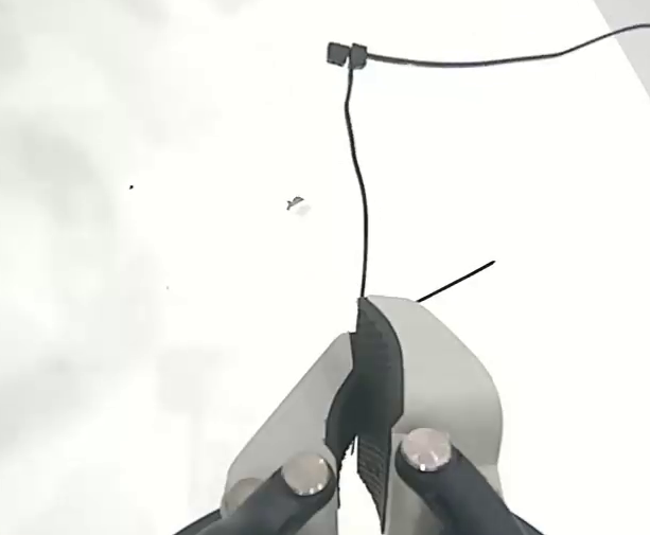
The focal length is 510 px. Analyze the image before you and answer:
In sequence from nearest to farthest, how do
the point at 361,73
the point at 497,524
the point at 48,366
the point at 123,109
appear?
1. the point at 497,524
2. the point at 48,366
3. the point at 123,109
4. the point at 361,73

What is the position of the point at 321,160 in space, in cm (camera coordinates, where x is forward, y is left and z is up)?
(35.5, 0.1, 7.4)

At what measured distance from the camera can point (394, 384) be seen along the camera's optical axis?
0.313 feet

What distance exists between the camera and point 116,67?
0.328 metres

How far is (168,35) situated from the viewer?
0.345m

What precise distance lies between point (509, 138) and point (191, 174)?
243 millimetres

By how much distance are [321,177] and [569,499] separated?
27.7cm

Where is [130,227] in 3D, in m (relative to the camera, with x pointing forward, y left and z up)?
(0.304, 0.108, 0.024)

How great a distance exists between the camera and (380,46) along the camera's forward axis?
0.390 m

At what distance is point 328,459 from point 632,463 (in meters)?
0.365

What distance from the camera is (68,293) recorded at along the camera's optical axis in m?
0.283

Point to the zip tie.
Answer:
[357,170]

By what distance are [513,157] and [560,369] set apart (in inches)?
6.59

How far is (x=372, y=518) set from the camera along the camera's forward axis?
0.295 m

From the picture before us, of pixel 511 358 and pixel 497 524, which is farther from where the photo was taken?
pixel 511 358

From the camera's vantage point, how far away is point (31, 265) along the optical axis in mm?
281

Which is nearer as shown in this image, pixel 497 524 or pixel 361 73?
pixel 497 524

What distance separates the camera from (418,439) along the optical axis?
0.264 feet
